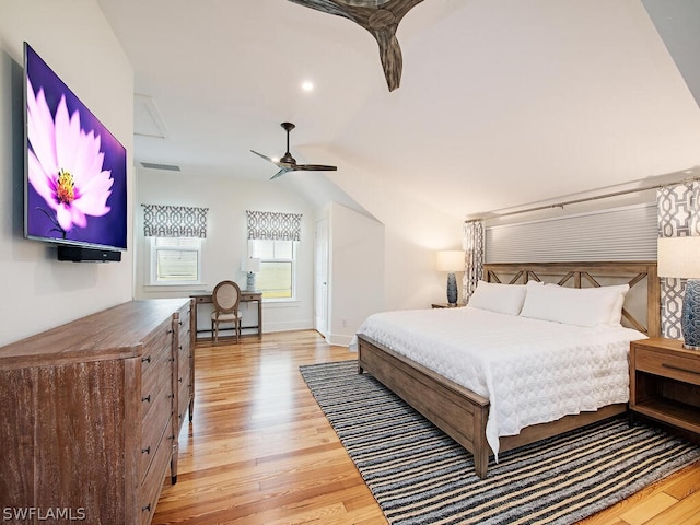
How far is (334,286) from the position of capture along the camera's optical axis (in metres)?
4.91

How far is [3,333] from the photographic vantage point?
110 cm

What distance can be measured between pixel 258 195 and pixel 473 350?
4.74 m

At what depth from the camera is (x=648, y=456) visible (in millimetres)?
2021

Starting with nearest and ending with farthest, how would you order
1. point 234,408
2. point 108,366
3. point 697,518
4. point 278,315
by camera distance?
point 108,366
point 697,518
point 234,408
point 278,315

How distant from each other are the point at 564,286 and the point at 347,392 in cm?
274

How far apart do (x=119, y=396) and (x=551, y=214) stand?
4.26 m

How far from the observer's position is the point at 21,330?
3.93 feet

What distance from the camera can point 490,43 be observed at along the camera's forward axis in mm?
2027

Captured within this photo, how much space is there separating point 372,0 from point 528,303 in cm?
312

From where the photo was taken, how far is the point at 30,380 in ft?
3.08

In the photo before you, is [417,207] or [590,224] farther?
[417,207]

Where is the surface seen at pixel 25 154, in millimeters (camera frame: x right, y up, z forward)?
(-1144, 380, 1104)

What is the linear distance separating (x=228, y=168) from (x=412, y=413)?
4.39 metres

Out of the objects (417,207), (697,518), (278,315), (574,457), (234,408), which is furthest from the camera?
(278,315)

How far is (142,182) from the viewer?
16.6ft

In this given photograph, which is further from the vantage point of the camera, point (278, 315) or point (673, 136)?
point (278, 315)

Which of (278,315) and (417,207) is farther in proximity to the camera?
(278,315)

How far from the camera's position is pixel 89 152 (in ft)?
5.31

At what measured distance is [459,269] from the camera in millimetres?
4695

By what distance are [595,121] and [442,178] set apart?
180 centimetres

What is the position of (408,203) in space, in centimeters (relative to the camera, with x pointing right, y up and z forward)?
(91, 91, 488)

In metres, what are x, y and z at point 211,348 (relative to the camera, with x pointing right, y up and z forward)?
(-2.08, -1.29, 4.71)
